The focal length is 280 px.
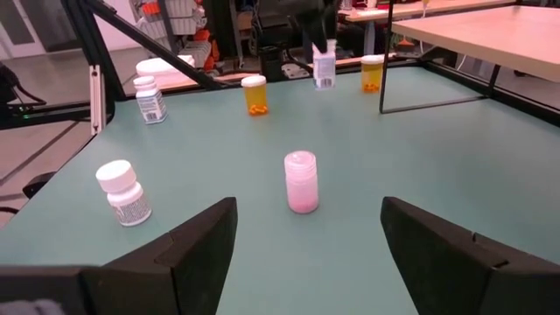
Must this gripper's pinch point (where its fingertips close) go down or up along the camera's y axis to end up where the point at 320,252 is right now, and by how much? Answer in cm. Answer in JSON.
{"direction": "down", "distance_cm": 6.7}

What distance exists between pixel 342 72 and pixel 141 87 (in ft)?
1.503

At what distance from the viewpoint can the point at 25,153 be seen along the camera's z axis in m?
2.412

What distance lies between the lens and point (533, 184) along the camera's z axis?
0.307m

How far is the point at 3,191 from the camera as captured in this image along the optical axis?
1965 mm

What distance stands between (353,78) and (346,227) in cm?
47.1

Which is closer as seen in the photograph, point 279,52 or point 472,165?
point 472,165

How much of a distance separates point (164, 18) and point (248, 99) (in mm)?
2185

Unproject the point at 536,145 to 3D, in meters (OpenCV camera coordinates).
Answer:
(0.336, -0.017, 0.369)

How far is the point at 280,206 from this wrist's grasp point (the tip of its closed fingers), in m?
0.211

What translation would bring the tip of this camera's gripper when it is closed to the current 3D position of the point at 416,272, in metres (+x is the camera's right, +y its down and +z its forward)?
(0.029, 0.015, -0.026)

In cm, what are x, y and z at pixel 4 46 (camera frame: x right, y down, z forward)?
(-383.7, -155.3, 391.0)

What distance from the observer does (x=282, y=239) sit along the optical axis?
276 millimetres

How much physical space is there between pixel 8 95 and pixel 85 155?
0.327 m

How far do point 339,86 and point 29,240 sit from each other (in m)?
0.575

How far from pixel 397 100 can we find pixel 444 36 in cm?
23.2

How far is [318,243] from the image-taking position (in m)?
0.266

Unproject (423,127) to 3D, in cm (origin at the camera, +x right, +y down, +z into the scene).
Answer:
(22.0, -4.9, 43.9)

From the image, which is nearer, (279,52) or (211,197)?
(211,197)

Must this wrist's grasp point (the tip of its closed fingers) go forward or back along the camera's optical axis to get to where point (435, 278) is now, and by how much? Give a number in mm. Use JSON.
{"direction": "back", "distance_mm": 34}

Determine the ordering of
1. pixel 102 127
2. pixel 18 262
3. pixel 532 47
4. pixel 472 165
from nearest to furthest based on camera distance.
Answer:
pixel 532 47, pixel 18 262, pixel 472 165, pixel 102 127

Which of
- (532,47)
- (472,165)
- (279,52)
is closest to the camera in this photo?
(532,47)

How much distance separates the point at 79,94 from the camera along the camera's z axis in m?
2.950

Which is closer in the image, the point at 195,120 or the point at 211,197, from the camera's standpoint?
the point at 211,197

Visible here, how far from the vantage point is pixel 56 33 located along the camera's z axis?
3989mm

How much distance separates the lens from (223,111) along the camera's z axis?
56.5 centimetres

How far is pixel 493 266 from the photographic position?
0.188 feet
